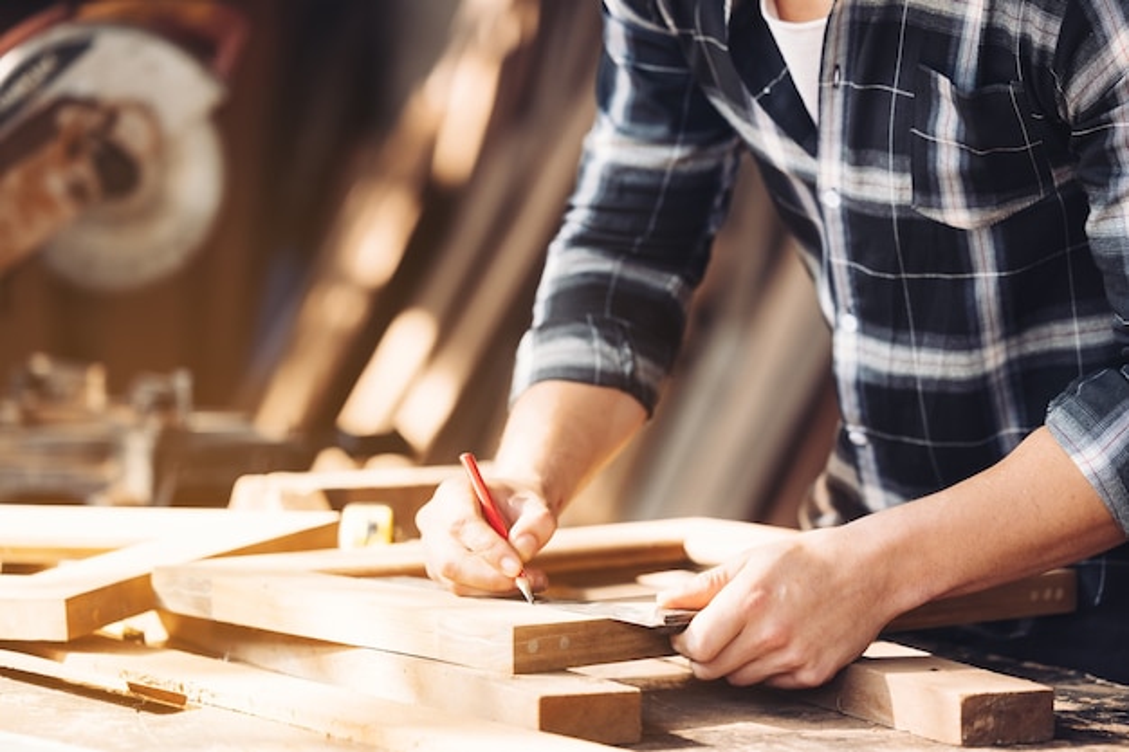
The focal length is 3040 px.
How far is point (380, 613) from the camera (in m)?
2.16
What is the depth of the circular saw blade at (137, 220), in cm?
478.4
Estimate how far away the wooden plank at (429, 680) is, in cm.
207.7
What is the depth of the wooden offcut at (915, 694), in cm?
207.1
